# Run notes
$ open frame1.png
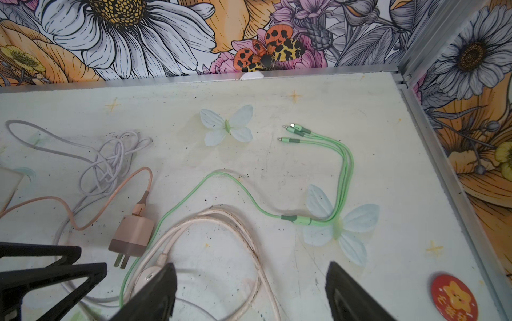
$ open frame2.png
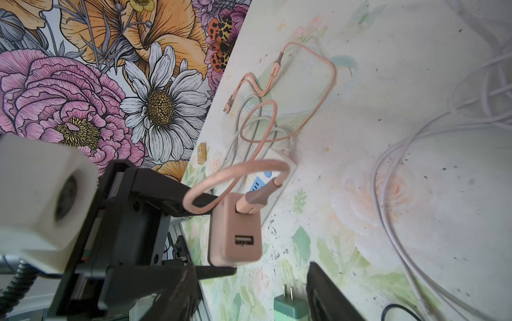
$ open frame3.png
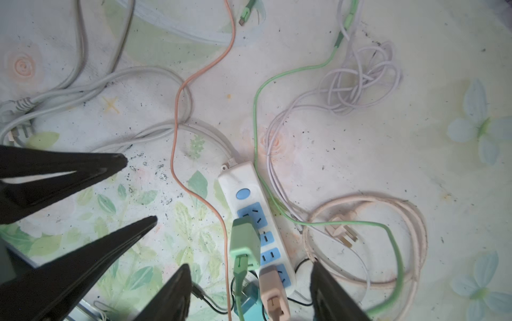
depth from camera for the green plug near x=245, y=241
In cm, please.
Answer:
20.0
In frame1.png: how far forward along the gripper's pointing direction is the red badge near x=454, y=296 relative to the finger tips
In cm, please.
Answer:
6.3
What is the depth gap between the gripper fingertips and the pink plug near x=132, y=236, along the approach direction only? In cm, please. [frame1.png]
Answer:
11.3
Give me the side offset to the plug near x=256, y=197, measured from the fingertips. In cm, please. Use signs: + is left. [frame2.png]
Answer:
-0.4
